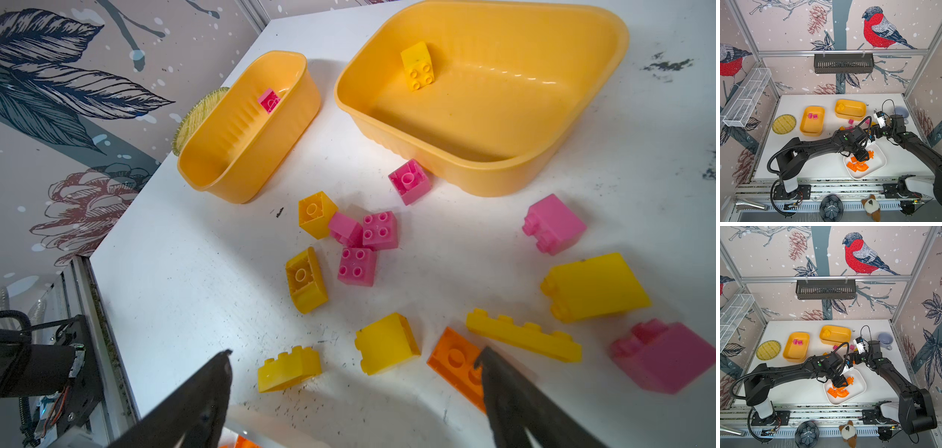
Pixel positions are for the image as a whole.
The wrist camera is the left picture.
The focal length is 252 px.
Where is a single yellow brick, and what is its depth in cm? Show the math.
Location: (417, 65)
Edge pixels: (404, 69), (431, 63)
Apparent size = √((431 − 404)² + (69 − 63)²) = 28 px
Real size ≈ 3.2 cm
Depth = focal length × real size ÷ apparent size = 252 × 3.2 ÷ 28 = 28.8 cm
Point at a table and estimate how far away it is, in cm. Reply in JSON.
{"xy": [193, 252], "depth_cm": 40.1}
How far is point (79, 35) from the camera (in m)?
0.494
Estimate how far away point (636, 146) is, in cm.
20.5
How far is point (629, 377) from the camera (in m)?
0.157
